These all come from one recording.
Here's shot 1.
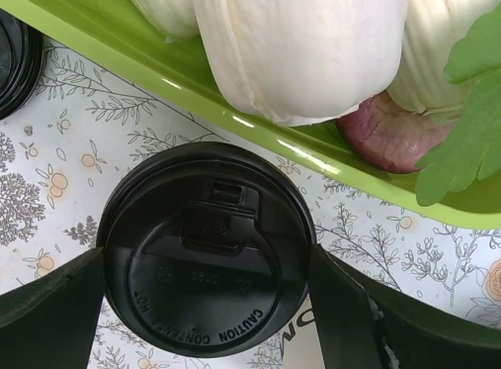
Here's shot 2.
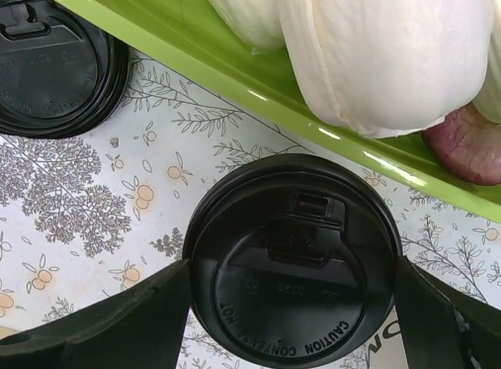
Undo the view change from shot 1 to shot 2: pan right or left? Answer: right
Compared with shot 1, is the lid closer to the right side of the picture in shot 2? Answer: yes
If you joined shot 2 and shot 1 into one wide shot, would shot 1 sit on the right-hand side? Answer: yes
